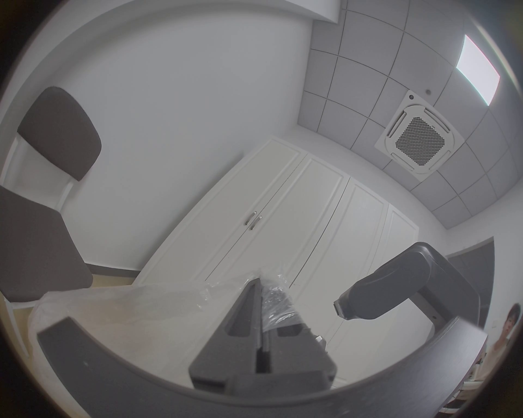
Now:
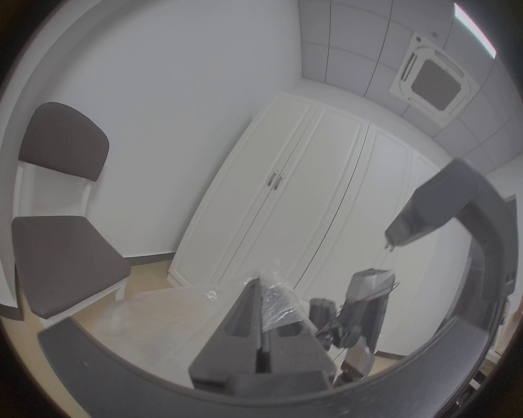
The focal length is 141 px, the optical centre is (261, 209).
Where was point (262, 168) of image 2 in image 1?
[242, 206]
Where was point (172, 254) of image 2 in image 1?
[136, 272]
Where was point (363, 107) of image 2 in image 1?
[347, 159]
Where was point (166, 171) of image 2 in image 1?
[148, 188]
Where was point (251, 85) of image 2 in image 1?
[248, 123]
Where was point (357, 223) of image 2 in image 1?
[327, 272]
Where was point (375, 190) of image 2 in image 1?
[347, 241]
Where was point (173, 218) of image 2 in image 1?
[144, 236]
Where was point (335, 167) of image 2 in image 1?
[312, 215]
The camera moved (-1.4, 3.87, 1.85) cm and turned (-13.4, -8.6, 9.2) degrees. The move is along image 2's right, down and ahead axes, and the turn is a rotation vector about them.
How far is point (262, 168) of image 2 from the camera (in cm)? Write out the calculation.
In image 1: (242, 206)
Lens distortion: small
Corrected for the turn = (242, 206) rotated by (13.4, 8.6, -9.2) degrees = (260, 174)
Shift in y = 174 - 168 = 6 px, too small to triangulate
Estimated depth ~ 87.0 cm
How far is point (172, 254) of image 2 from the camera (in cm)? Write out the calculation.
In image 1: (136, 272)
Lens distortion: too large to triangulate
Estimated depth ~ 117.5 cm
